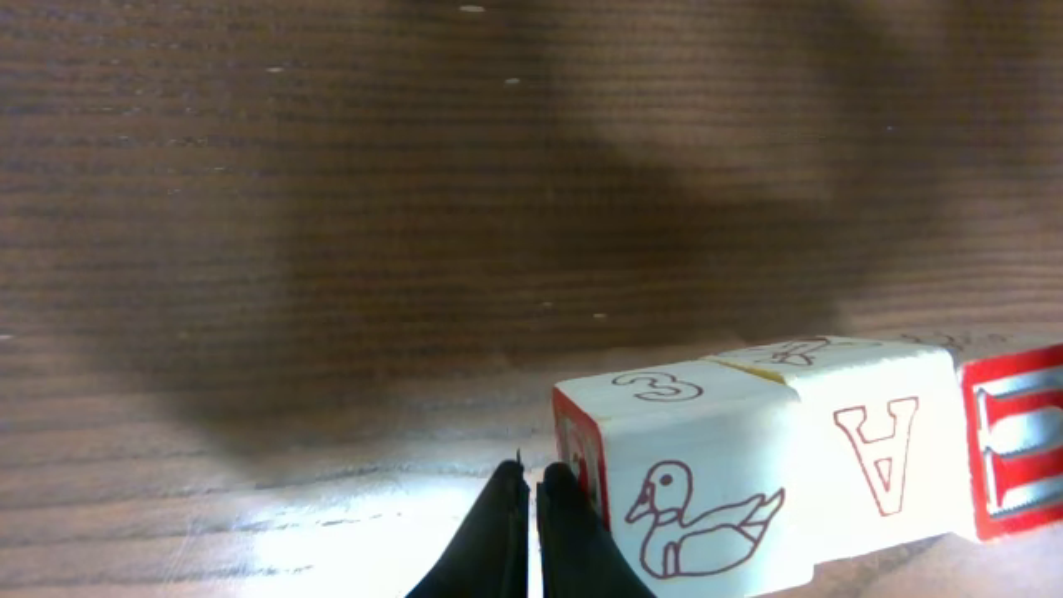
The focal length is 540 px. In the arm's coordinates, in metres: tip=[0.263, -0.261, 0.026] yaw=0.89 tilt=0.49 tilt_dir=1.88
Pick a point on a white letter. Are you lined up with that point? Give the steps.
White letter: pixel (1015, 436)
Spot straight below the gripper: (491, 433)
Offset right in the image ~ 0.081 m
Offset up in the image ~ 0.011 m
Image right, in the arm's axes = (cos(yaw), sin(yaw)) = (cos(0.89), sin(0.89)) = (0.629, 0.777)
Image up, in the arm's axes = (-sin(yaw), cos(yaw)) = (-0.777, 0.629)
Move = offset right * image right + offset up * image up = 0.081 * (0.629, 0.777) + 0.011 * (-0.777, 0.629) = (0.042, 0.070) m
Target = tip + move = (0.263, -0.261) + (0.042, 0.070) = (0.305, -0.191) m
Length of the move = sqrt(0.042**2 + 0.070**2) = 0.082 m
Lined up (within 0.02 m)? 0.082 >= 0.02, so no
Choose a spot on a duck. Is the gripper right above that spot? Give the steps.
Duck: pixel (685, 487)
Spot straight below the gripper: (491, 433)
Offset right in the image ~ 0.017 m
Offset up in the image ~ 0.007 m (measured in the arm's xy plane; from this camera angle, the point appears below the landing spot)
Image right, in the arm's axes = (cos(yaw), sin(yaw)) = (cos(0.89), sin(0.89)) = (0.629, 0.777)
Image up, in the arm's axes = (-sin(yaw), cos(yaw)) = (-0.777, 0.629)
Move = offset right * image right + offset up * image up = 0.017 * (0.629, 0.777) + 0.007 * (-0.777, 0.629) = (0.005, 0.018) m
Target = tip + move = (0.263, -0.261) + (0.005, 0.018) = (0.268, -0.243) m
Length of the move = sqrt(0.005**2 + 0.018**2) = 0.019 m
Lined up (within 0.02 m)? 0.019 < 0.02, so yes
